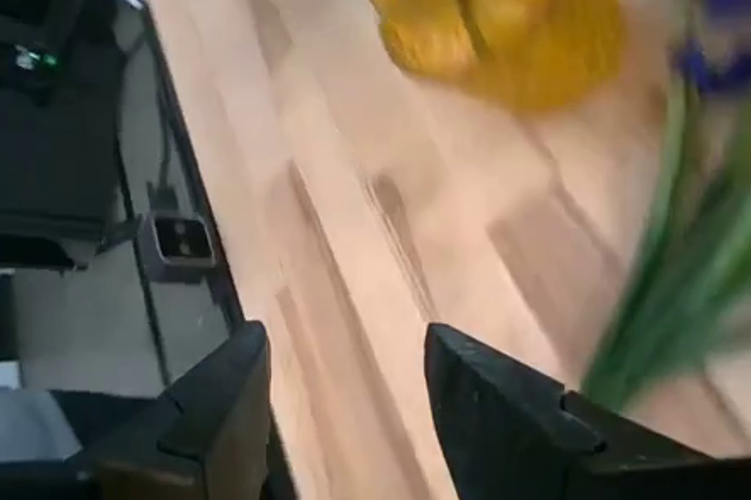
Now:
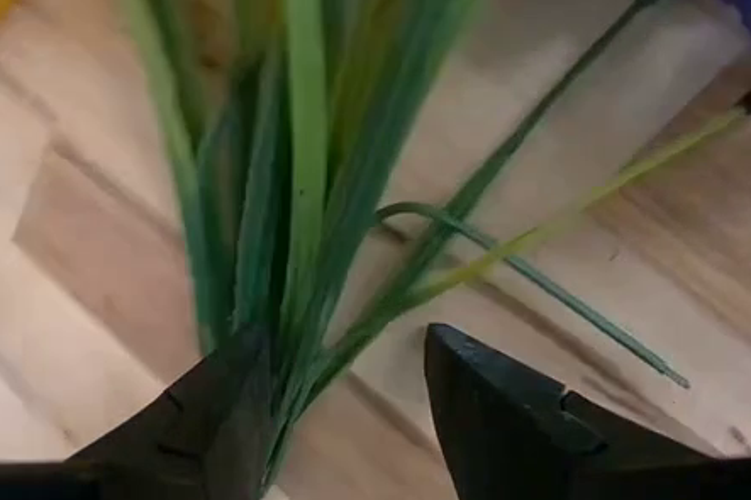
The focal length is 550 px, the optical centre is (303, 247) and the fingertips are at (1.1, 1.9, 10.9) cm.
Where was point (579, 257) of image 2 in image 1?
out of view
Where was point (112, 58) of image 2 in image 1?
[617, 147]
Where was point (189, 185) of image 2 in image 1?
[653, 233]
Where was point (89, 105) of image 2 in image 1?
[588, 168]
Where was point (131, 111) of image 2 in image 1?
[618, 178]
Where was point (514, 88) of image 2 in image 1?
out of view
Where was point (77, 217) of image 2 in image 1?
[543, 228]
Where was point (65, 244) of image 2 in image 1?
[523, 240]
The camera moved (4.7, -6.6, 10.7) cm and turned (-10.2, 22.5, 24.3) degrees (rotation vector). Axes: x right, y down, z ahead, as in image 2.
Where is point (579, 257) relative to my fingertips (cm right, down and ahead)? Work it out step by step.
Match in image 1: out of view, so can't triangulate
Depth ≈ 9.5 cm
Right of the camera = (x − centre x) × depth / focal length = (579 − 303) × 9.5 / 550 = 4.8 cm
Down from the camera = (y − centre y) × depth / focal length = (257 − 247) × 9.5 / 550 = 0.2 cm
From the fingertips = (right, down, depth) − fingertips = (4.8, 0.2, 9.5) − (1.1, 1.9, 10.9) = (3.7, -1.7, -1.4) cm
Between the fingers? no
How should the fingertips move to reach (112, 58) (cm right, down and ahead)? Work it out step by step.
Match in image 1: (617, 147)
Lens distortion: small
With the camera's turn undone = (617, 147) rotated by (10.2, -22.5, -24.3) degrees = (306, -12)
Disparity in x = 306 − 112 = 194 px
Pixels from centre = 306 − 303 = 3 px
Depth = (focal length × move right − pixels from centre × move ahead) / disparity = (550 × 4.7 − 3 × 10.7) / 194 = (2585 − 32.1) / 194 = 2552.9 / 194 = 13.2 cm
Right of the camera = (x − centre x) × depth / focal length = (112 − 303) × 13.2 / 550 = -4.6 cm
Down from the camera = (y − centre y) × depth / focal length = (58 − 247) × 13.2 / 550 = -4.5 cm
From the fingertips = (right, down, depth) − fingertips = (-4.6, -4.5, 13.2) − (1.1, 1.9, 10.9) = (-5.7, -6.4, 2.3) cm
Between the fingers? no
